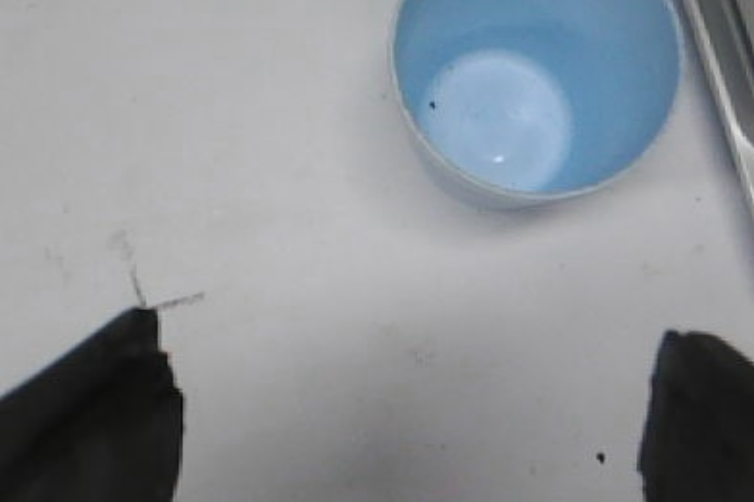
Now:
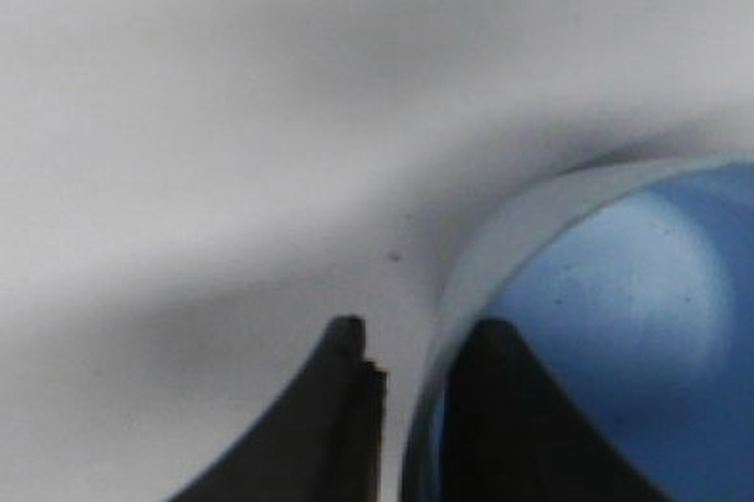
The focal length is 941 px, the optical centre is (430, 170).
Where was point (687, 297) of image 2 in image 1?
[548, 114]
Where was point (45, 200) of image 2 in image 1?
[190, 65]
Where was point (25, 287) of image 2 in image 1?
[177, 111]
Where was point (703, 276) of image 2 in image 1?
[556, 106]
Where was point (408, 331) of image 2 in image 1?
[391, 138]
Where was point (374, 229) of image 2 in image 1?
[371, 82]
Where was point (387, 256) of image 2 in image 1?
[379, 97]
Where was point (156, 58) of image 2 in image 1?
out of view
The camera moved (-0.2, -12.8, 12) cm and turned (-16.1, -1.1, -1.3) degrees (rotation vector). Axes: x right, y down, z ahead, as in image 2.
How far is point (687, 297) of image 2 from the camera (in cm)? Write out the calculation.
In image 1: (548, 114)
Lens distortion: small
Without the rotation = (548, 114) rotated by (16.1, 1.1, 1.3) degrees = (578, -161)
Disparity in y = -161 - 297 = -458 px
Pixels from centre = -161 - 170 = -331 px
Depth = (focal length * move down - pixels from centre * move ahead) / disparity = (941 * (-12.8) - (-331) * 12) / (-458) = (-12044.8 - (-3972)) / (-458) = -8072.8 / (-458) = 17.6 cm
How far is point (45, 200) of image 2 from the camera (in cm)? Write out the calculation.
In image 1: (190, 65)
Lens distortion: small
Without the rotation = (190, 65) rotated by (16.1, 1.1, 1.3) degrees = (198, -224)
Disparity in y = -224 - 200 = -424 px
Pixels from centre = -224 - 170 = -394 px
Depth = (focal length * move down - pixels from centre * move ahead) / disparity = (941 * (-12.8) - (-394) * 12) / (-424) = (-12044.8 - (-4728)) / (-424) = -7316.8 / (-424) = 17.3 cm
